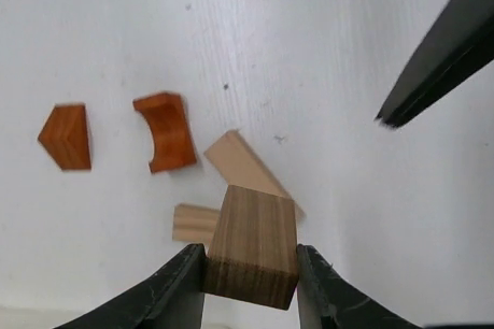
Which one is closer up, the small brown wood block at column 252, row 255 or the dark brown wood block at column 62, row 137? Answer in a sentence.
The small brown wood block is closer to the camera.
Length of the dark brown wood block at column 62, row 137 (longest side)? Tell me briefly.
Maybe 5.7cm.
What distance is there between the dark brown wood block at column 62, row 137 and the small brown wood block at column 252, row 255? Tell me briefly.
Approximately 27.2cm.
